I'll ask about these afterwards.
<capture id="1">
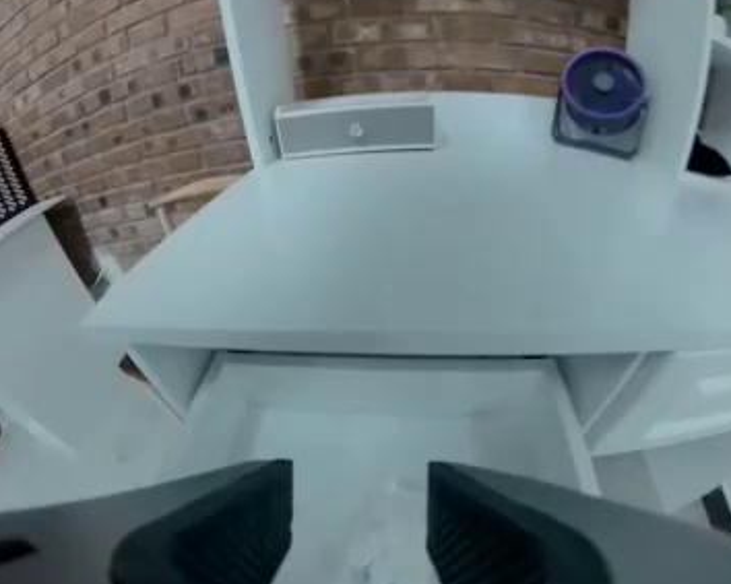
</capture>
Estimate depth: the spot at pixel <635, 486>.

462 mm

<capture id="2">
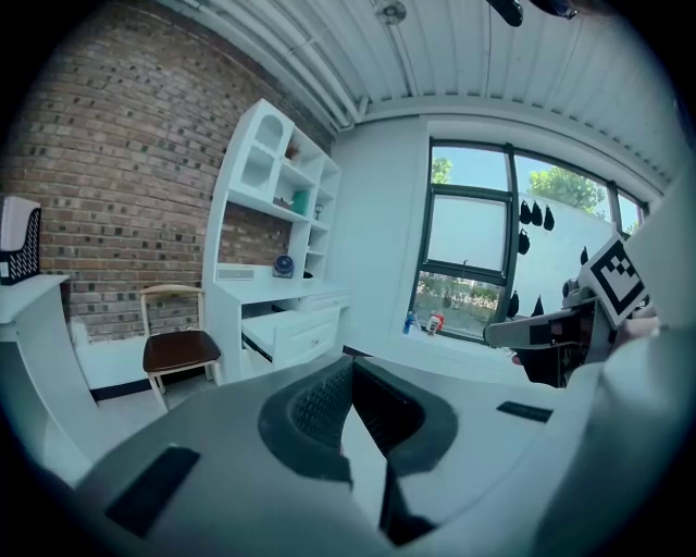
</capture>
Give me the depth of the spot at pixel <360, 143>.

1184 mm

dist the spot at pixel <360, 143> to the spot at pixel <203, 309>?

1652 mm

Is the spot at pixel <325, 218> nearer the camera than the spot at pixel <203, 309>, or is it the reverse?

The spot at pixel <203, 309>

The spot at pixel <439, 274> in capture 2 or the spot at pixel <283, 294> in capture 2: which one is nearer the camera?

The spot at pixel <283, 294> in capture 2

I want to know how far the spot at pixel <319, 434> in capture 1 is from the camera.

376 mm

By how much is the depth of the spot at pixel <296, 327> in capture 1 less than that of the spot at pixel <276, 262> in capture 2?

846 mm

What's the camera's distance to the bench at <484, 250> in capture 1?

212 mm

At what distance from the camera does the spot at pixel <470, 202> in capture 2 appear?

948 mm

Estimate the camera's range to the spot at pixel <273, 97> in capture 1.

451 mm

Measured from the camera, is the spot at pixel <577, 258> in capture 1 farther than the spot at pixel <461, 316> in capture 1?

Yes

